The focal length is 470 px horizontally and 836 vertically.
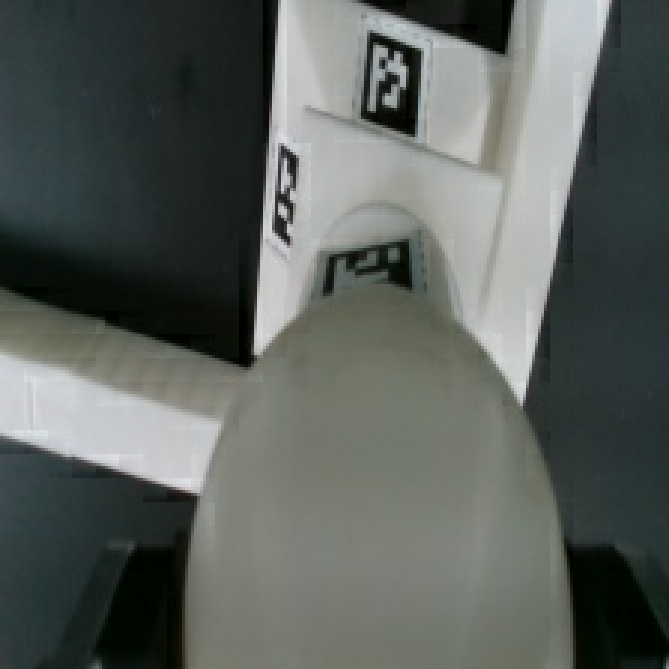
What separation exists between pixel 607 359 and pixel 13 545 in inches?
11.21

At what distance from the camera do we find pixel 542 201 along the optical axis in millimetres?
163

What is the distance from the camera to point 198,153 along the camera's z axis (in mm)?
191

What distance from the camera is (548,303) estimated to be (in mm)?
203

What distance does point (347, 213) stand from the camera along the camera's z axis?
129 mm

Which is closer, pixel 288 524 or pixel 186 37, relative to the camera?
pixel 288 524

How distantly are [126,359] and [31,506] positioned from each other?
0.085m

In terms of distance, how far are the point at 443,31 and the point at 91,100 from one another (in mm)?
138

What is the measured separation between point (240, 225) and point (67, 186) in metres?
0.071

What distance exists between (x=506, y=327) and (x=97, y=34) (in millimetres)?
166

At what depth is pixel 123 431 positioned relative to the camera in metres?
0.183

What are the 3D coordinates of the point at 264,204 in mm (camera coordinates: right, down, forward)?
(-31, -29, 195)

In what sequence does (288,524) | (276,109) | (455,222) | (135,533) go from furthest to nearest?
(135,533)
(276,109)
(455,222)
(288,524)

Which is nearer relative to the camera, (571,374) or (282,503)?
(282,503)

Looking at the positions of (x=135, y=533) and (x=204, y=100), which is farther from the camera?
(x=135, y=533)

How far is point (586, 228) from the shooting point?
196 millimetres

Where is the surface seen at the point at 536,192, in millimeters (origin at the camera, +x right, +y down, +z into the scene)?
(68, -26, 162)

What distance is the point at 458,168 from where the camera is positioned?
0.420 feet

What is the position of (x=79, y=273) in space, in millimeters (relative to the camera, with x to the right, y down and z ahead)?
(-111, -13, 201)

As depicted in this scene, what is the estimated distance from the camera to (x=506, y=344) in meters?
0.175

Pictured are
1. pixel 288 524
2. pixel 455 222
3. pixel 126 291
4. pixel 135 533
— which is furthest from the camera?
pixel 135 533

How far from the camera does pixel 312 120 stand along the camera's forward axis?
4.92 inches

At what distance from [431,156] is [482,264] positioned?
0.023 metres
